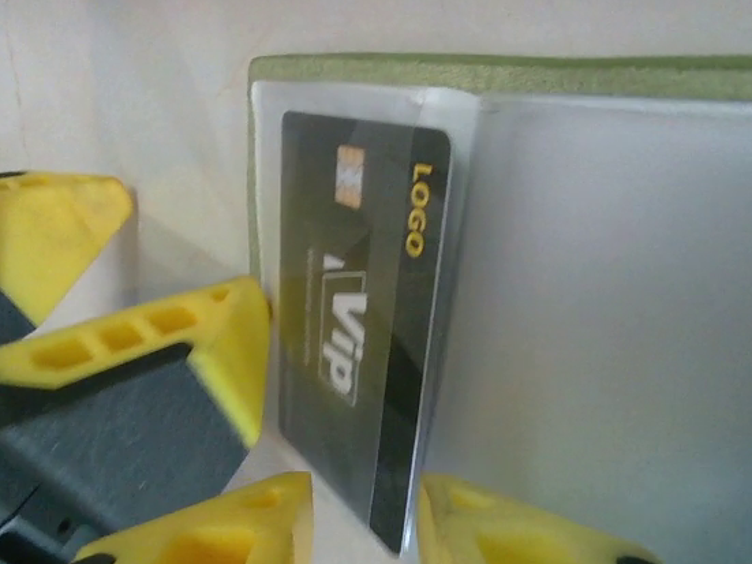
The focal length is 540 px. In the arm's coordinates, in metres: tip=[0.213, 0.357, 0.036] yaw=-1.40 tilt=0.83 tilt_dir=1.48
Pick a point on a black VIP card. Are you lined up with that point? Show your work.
Black VIP card: at (365, 183)
Where the gripper would land, going straight down: (458, 443)
Offset right in the image ≈ -0.026 m
Offset up in the image ≈ 0.052 m
Image right, in the arm's axes = (cos(yaw), sin(yaw)) = (cos(-1.40), sin(-1.40)) = (0.170, -0.985)
Image up, in the arm's axes = (-sin(yaw), cos(yaw)) = (0.985, 0.170)
Move = offset right × image right + offset up × image up = -0.026 × (0.170, -0.985) + 0.052 × (0.985, 0.170) = (0.047, 0.034) m
Target = tip + move = (0.213, 0.357) + (0.047, 0.034) = (0.260, 0.391) m
Distance to move = √(0.047² + 0.034²) = 0.058 m
Lined up (within 0.02 m)? 0.058 ≥ 0.02, so no
